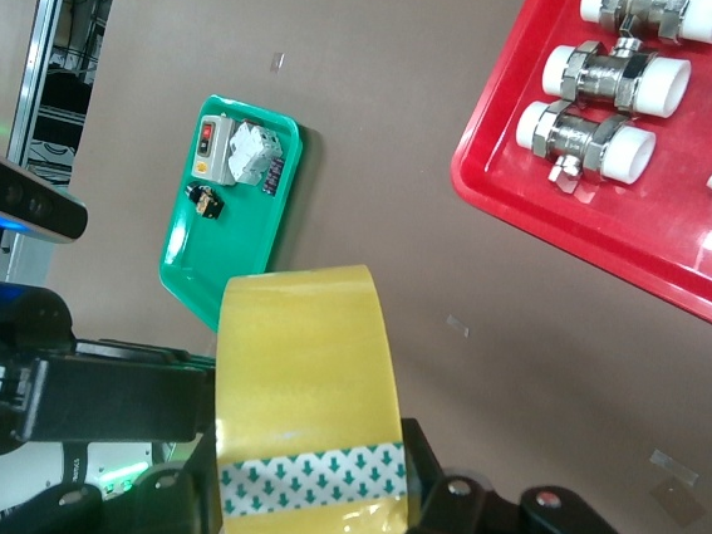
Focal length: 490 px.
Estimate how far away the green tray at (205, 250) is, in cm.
75.8
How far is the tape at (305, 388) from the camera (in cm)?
13.4
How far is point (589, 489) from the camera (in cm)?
40.8
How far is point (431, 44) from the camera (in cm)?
54.3
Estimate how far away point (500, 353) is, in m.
0.468
